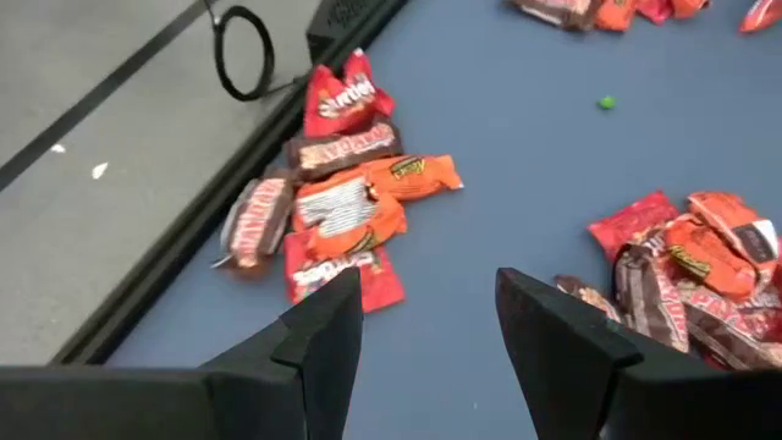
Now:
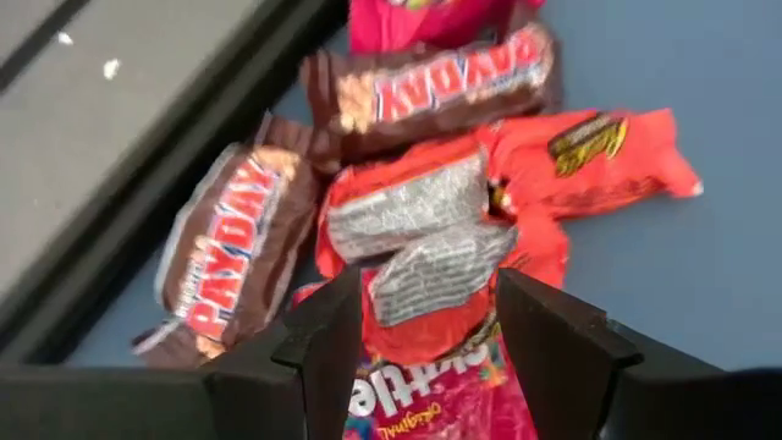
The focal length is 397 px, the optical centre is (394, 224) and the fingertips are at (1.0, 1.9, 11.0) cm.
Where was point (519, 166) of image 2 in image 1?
[378, 178]
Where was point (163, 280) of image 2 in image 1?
[225, 234]
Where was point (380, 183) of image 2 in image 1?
[320, 189]
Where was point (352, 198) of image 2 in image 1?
[307, 195]
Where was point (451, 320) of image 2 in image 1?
[351, 235]
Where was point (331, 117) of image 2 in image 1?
[298, 164]
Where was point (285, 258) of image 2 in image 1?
[280, 221]
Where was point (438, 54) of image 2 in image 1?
[342, 136]
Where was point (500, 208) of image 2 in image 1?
[371, 195]
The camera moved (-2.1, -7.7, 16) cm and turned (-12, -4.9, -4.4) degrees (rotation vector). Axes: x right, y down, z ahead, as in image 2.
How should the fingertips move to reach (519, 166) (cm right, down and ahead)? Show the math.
Same point in image 1: (378, 178)
Lens distortion: small
Corrected for the turn = (378, 178) rotated by (12, 4.9, 4.4) degrees = (419, 90)
Disparity in x = 419 - 519 = -100 px
Pixels from centre = 419 - 394 = 25 px
Depth = (focal length * move right - pixels from centre * move ahead) / disparity = (397 * (-2.1) - 25 * 16) / (-100) = (-833.7 - 400) / (-100) = -1233.7 / (-100) = 12.3 cm
Right of the camera = (x - centre x) * depth / focal length = (519 - 394) * 12.3 / 397 = 3.9 cm
Down from the camera = (y - centre y) * depth / focal length = (166 - 224) * 12.3 / 397 = -1.8 cm
From the fingertips = (right, down, depth) - fingertips = (3.9, -1.8, 12.3) - (1.0, 1.9, 11.0) = (2.9, -3.7, 1.3) cm
Between the fingers? no
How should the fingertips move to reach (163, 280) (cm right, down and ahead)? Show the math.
Same point in image 1: (225, 234)
Lens distortion: small
Corrected for the turn = (225, 234) rotated by (12, 4.9, 4.4) degrees = (264, 139)
Disparity in y = 139 - 280 = -141 px
Pixels from centre = 139 - 224 = -85 px
Depth = (focal length * move down - pixels from centre * move ahead) / disparity = (397 * (-7.7) - (-85) * 16) / (-141) = (-3056.9 - (-1360)) / (-141) = -1696.9 / (-141) = 12.0 cm
Right of the camera = (x - centre x) * depth / focal length = (163 - 394) * 12.0 / 397 = -7.0 cm
Down from the camera = (y - centre y) * depth / focal length = (280 - 224) * 12.0 / 397 = 1.7 cm
From the fingertips = (right, down, depth) - fingertips = (-7.0, 1.7, 12.0) - (1.0, 1.9, 11.0) = (-8.0, -0.2, 1.0) cm
Between the fingers? no
